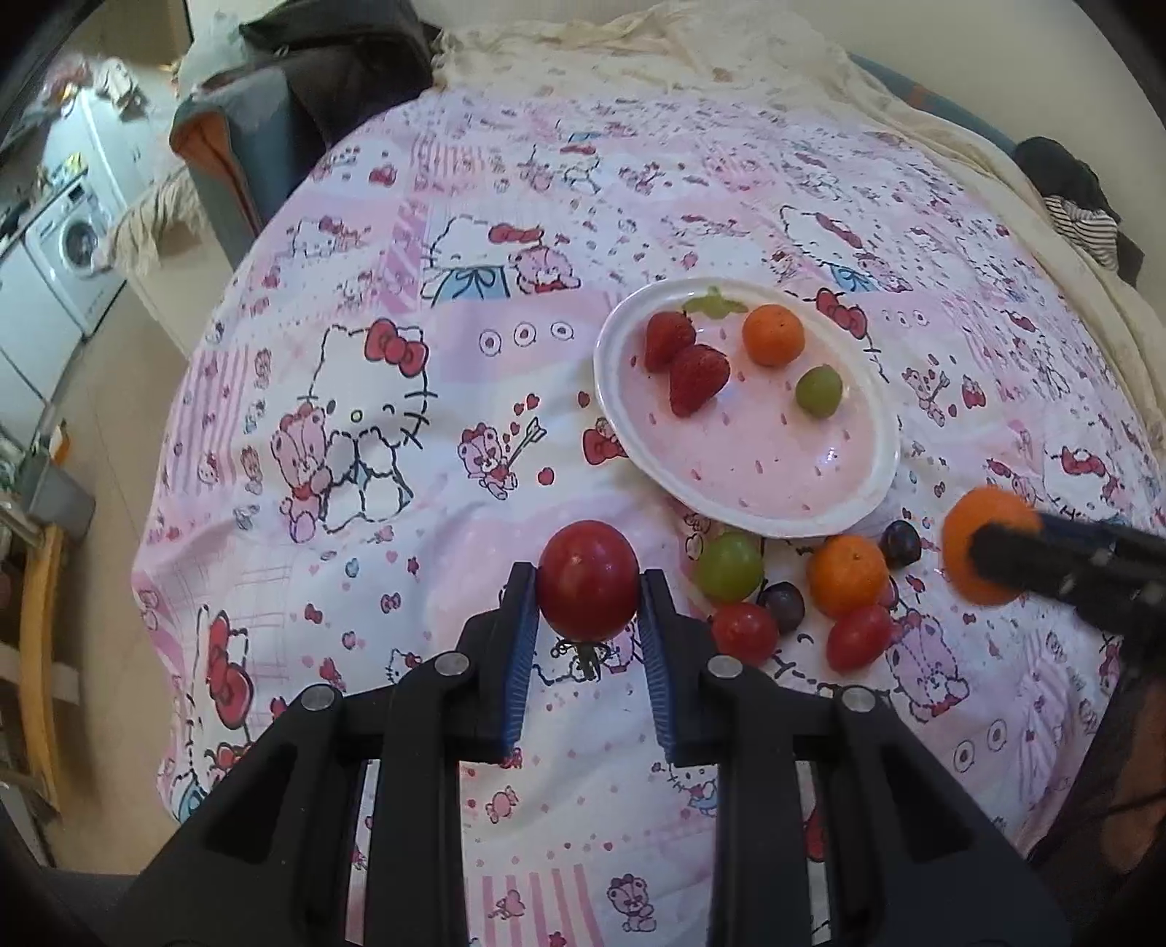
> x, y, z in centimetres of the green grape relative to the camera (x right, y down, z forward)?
(14.5, -4.7, 25.2)
